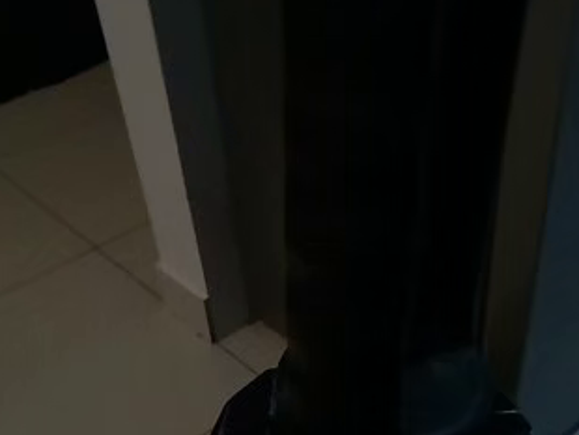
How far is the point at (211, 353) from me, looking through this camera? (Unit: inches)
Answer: 47.3 in
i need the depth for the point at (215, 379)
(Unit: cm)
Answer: 114.6 cm
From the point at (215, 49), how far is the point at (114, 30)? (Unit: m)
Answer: 0.143 m
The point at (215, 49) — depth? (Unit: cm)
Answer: 100.7 cm
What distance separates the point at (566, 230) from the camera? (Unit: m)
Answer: 0.718 m
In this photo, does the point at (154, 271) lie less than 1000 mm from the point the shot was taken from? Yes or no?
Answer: no
